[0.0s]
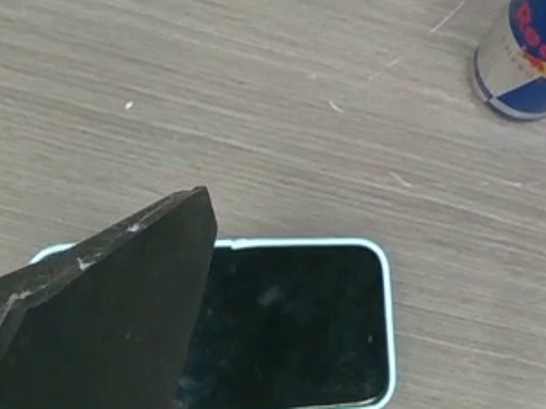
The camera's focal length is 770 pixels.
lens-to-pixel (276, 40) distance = 387 mm
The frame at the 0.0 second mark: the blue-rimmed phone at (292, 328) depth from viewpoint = 344 mm
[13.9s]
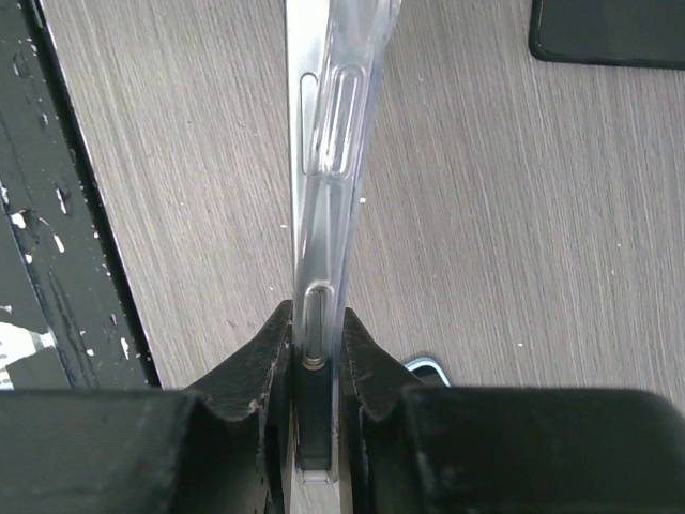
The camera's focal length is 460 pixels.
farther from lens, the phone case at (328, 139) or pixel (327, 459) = Pixel (327, 459)
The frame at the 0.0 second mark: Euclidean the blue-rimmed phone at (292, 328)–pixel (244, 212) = 58 mm
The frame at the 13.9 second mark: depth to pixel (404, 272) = 363 mm
